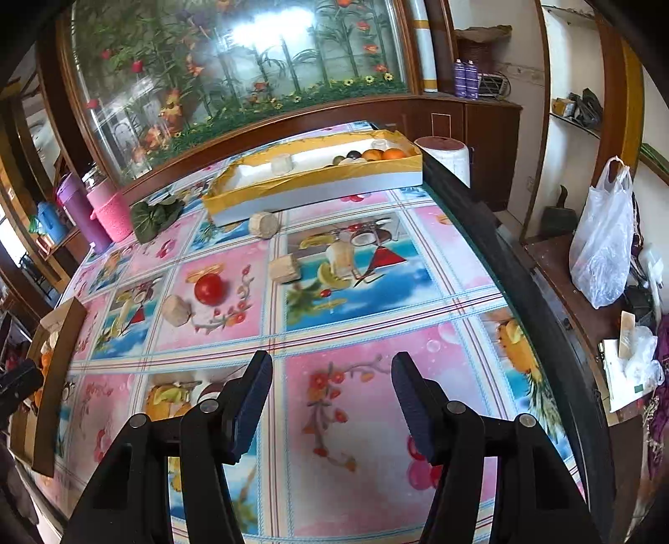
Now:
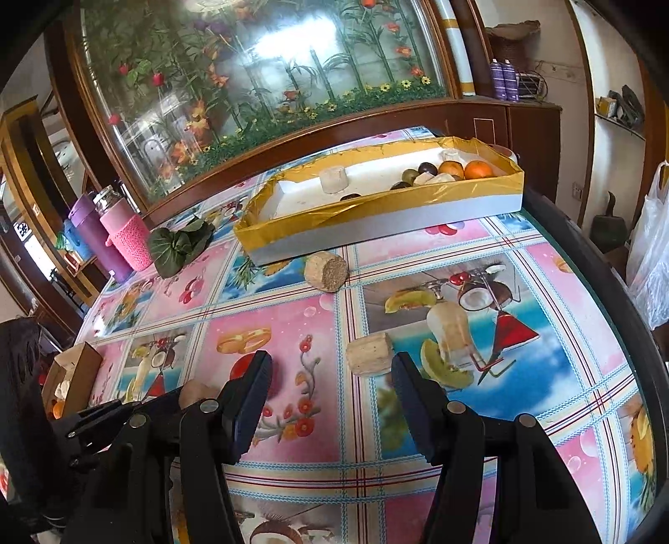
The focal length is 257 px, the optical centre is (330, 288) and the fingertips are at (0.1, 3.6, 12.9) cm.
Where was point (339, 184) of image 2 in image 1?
[285, 167]
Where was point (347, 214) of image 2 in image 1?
[282, 186]
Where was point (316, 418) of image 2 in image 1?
[248, 311]
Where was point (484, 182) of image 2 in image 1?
[387, 162]
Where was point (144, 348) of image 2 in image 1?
[126, 293]
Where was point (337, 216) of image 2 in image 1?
[276, 188]
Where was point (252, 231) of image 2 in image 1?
[215, 199]
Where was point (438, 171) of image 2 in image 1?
[360, 156]
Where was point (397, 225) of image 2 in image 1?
[320, 194]
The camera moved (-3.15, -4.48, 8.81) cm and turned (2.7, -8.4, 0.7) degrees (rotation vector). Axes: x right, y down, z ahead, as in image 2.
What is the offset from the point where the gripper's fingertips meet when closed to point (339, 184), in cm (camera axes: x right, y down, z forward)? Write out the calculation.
Same point in image 1: (285, 167)
Lens distortion: too large to triangulate
Estimated depth ≈ 32.9 cm
Right of the camera ≈ 1.2 cm
Down from the camera ≈ -14.2 cm
From the fingertips = (right, down, depth) - fingertips = (1.2, -14.2, 32.9) - (0.1, 3.6, 12.9) = (1.1, -17.8, 20.0) cm
Is that point where the fingertips would close? no
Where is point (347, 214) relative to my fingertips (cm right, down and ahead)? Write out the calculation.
Same point in image 1: (282, 186)
Lens distortion: too large to triangulate
Estimated depth ≈ 21.1 cm
Right of the camera = (x - centre x) × depth / focal length = (347 - 330) × 21.1 / 257 = 1.4 cm
Down from the camera = (y - centre y) × depth / focal length = (214 - 288) × 21.1 / 257 = -6.1 cm
From the fingertips = (right, down, depth) - fingertips = (1.4, -6.1, 21.1) - (0.1, 3.6, 12.9) = (1.3, -9.7, 8.2) cm
Is that point where the fingertips would close? no
